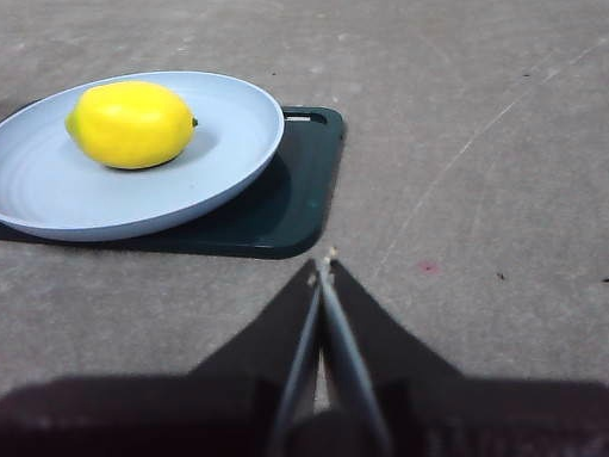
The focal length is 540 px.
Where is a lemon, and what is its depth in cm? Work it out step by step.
Pixel: (131, 125)
Opposite edges: (71, 135), (193, 115)
Size in pixels = √((193 - 71)² + (135 - 115)²) = 124 px
True size ≈ 7.5 cm
Depth = focal length × true size / size in pixels = 540 × 7.5 / 124 = 32.7 cm
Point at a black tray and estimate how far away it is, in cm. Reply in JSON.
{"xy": [289, 195], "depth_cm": 33.8}
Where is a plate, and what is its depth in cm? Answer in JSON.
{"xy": [230, 141], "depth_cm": 37.8}
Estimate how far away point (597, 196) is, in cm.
32.9
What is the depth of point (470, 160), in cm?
36.8
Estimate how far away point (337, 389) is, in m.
0.105
